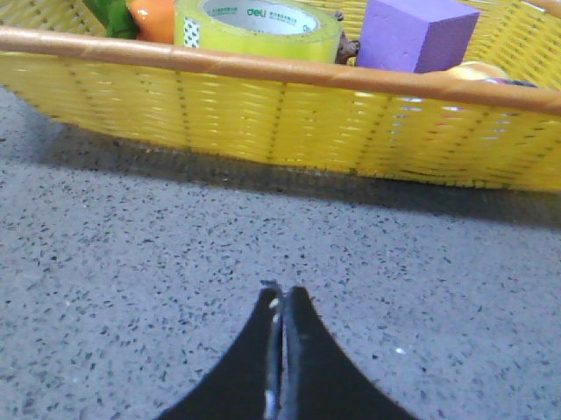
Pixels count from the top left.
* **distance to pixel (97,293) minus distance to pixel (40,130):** -7.7 cm
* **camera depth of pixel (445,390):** 15.4 cm
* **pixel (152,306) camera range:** 16.4 cm
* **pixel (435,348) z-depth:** 16.7 cm
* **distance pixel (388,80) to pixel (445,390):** 11.8 cm
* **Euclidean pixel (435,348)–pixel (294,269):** 6.4 cm
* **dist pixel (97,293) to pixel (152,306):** 2.2 cm
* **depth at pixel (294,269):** 18.8 cm
